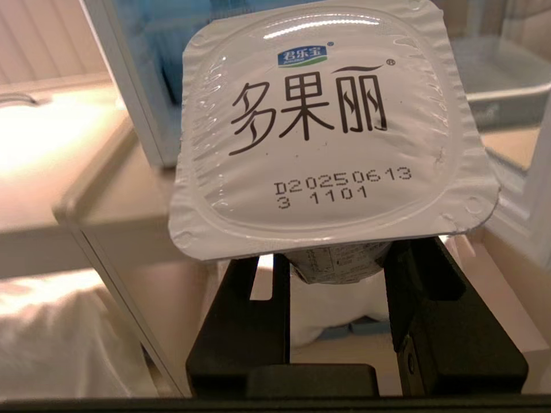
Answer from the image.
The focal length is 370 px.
farther from lens, the surface at (523, 312) or the surface at (47, 230): surface at (523, 312)
measured depth of the surface at (517, 54) (m): 0.717
the surface at (3, 49) compared to the surface at (62, 210), nearer: surface at (62, 210)
